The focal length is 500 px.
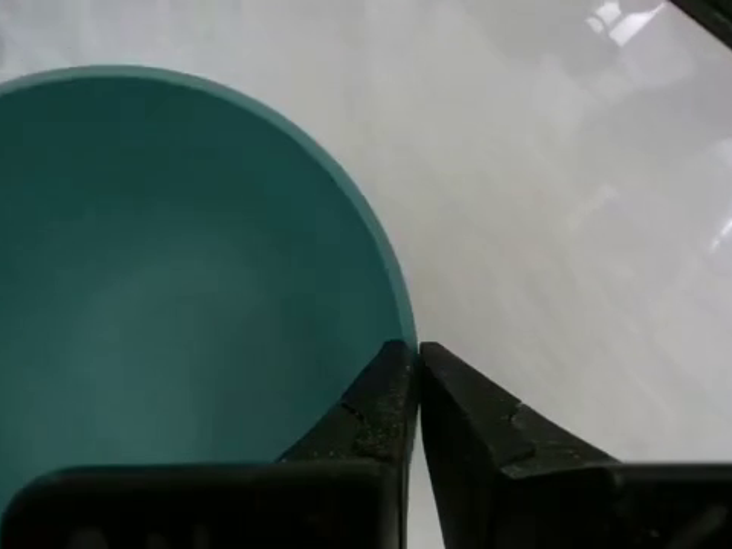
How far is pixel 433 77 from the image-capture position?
22.8cm

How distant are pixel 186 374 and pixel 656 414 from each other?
0.174 m

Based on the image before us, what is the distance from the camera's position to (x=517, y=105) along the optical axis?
22.3 cm

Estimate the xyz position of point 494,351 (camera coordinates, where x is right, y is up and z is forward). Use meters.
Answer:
(0.051, -0.031, 0.196)

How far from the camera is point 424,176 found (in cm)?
21.5

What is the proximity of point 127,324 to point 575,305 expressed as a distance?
0.545 ft

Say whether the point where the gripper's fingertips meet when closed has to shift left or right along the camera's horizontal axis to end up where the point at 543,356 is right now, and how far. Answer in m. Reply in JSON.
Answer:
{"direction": "right", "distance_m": 0.060}

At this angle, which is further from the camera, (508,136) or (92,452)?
(508,136)

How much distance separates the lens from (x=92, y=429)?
0.462 feet

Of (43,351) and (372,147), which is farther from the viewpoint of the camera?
(372,147)

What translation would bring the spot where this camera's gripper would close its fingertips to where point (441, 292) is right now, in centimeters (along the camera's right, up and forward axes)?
(2.0, 1.3, 9.2)

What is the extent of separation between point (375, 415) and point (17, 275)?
12.2 centimetres

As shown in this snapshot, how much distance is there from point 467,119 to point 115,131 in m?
0.149

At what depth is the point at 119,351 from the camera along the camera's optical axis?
14.6cm

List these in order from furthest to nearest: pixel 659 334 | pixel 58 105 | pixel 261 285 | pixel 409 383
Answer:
pixel 659 334, pixel 261 285, pixel 58 105, pixel 409 383

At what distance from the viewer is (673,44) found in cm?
22.7

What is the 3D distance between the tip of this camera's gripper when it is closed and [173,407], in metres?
0.079

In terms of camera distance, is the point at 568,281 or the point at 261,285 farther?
the point at 568,281

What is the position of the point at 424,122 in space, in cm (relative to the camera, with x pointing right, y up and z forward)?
(2.6, 6.8, 22.2)

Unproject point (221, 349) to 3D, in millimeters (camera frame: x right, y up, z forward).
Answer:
(-43, -23, 147)

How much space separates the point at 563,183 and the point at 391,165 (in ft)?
0.247

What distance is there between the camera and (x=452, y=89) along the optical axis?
0.226 meters

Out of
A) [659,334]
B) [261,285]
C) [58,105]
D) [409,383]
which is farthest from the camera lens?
[659,334]

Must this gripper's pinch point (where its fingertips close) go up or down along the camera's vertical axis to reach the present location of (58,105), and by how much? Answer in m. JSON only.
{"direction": "up", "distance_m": 0.062}

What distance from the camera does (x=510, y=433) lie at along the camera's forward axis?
0.065 m

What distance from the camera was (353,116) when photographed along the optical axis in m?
0.223

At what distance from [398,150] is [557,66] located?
8.5cm
